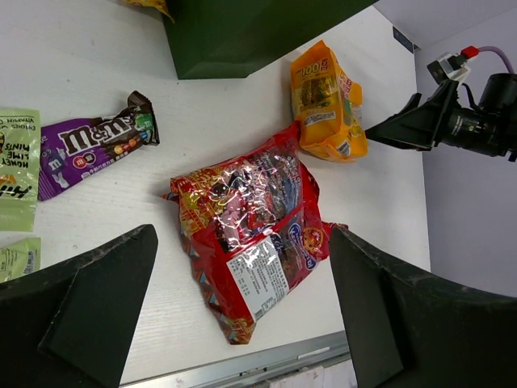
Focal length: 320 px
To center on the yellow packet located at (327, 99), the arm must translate right.
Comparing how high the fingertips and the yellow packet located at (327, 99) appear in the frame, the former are lower.
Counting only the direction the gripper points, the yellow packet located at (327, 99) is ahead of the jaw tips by 313mm.
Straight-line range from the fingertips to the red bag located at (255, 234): 215mm.
